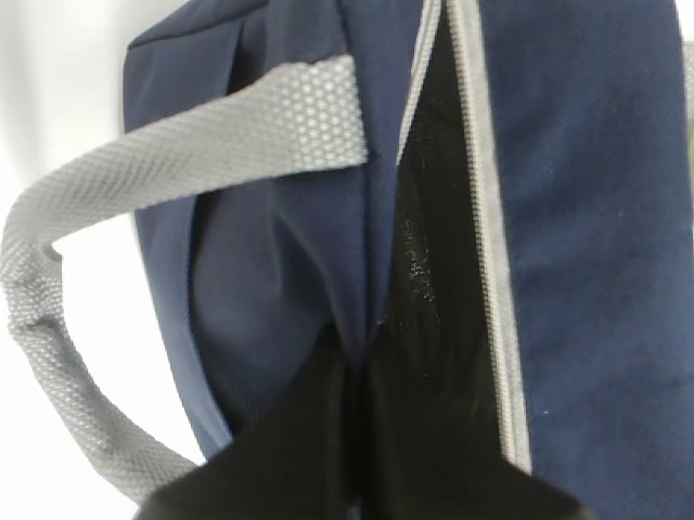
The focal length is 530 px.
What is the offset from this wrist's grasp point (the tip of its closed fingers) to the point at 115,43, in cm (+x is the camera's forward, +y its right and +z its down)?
(17.1, -12.8, -13.9)

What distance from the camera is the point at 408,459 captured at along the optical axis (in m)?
0.07

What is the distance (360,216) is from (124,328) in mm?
243

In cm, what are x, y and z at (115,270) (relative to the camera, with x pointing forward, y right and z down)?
(30.2, -13.0, 1.6)

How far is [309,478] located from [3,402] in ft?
0.97

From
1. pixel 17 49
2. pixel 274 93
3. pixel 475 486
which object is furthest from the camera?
pixel 17 49

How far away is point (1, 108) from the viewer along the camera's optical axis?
27.8 cm

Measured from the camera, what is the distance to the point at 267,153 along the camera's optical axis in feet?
0.36

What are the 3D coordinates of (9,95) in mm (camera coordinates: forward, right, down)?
(278, -175, -76)

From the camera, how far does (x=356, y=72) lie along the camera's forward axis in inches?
4.07

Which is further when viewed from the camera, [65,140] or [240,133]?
[65,140]

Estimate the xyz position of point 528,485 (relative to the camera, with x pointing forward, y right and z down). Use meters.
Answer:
(0.062, 0.021, 0.028)

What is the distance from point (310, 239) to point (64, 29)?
0.815 feet

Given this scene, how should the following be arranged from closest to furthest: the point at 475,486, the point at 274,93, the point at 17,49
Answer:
the point at 475,486, the point at 274,93, the point at 17,49

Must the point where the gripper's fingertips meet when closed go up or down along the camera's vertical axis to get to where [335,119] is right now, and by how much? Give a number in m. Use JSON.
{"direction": "up", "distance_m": 0.056}

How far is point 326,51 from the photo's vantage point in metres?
0.10

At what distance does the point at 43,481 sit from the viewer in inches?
11.77

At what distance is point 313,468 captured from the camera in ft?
0.21

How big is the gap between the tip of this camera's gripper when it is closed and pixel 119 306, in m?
0.23

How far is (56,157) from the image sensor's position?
0.29 metres

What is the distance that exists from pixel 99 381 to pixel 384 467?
281mm

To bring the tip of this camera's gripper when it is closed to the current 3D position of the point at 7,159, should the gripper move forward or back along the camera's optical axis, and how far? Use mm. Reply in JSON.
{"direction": "forward", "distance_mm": 160}

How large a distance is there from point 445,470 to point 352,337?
0.142 feet

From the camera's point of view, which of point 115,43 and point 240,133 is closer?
point 240,133

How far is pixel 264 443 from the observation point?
0.233 feet

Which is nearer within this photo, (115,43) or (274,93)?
(274,93)
